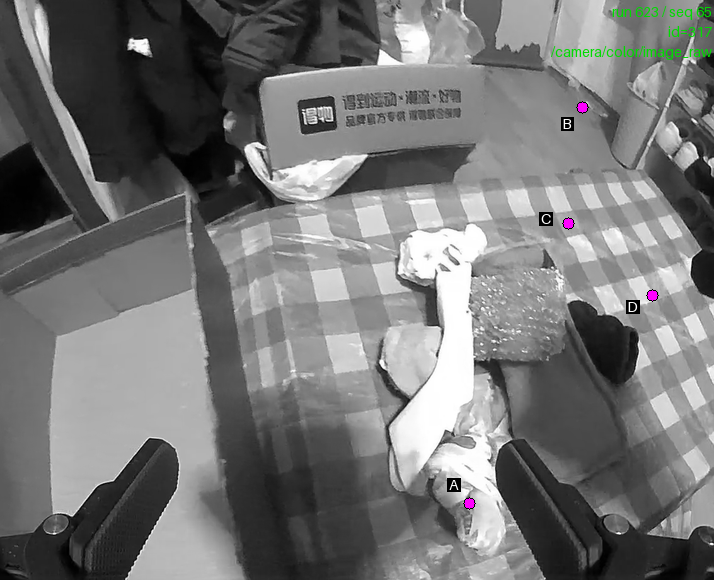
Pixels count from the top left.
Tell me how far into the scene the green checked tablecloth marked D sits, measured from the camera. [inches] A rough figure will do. 14 in
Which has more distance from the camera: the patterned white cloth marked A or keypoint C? Keypoint C
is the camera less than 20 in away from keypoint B No
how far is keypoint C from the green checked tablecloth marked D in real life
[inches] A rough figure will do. 5 in
